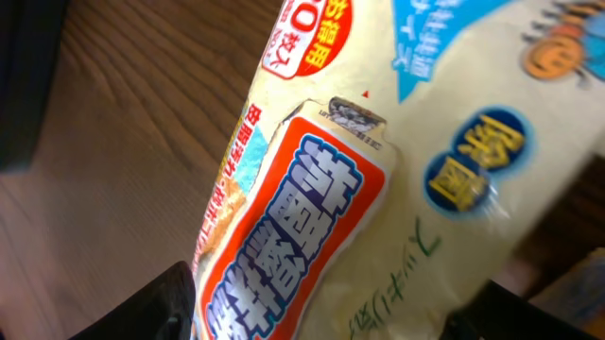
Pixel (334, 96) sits 8.8 cm from the camera.
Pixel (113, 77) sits 22.7 cm from the camera.
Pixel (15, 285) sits 35.7 cm from the camera.
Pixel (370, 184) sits 7.5 cm from the camera.
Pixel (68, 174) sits 27.4 cm from the camera.
